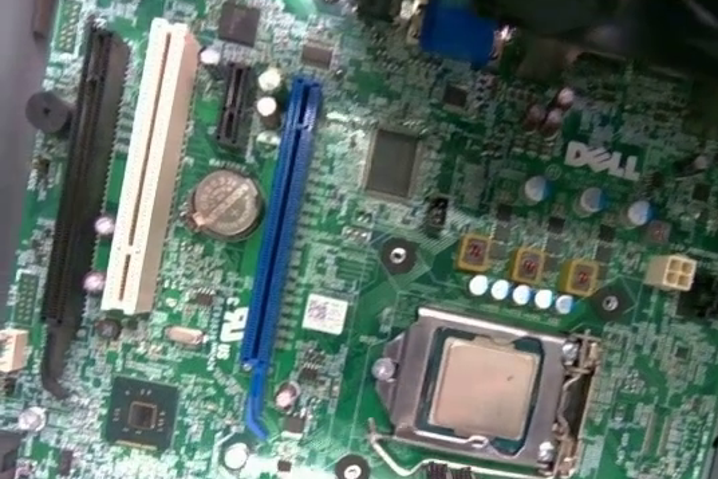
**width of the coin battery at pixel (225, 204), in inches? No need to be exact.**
I'd say 1 inch.

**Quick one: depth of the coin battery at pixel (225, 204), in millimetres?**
Estimated at 166 millimetres.

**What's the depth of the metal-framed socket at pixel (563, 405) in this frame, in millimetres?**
About 183 millimetres.

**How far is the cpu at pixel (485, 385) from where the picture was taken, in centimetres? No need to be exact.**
Looks like 18 centimetres.

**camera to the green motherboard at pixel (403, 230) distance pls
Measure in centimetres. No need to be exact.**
That's 18 centimetres.

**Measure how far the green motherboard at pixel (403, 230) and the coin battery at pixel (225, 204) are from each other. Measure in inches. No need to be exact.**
Straight line: 2 inches.

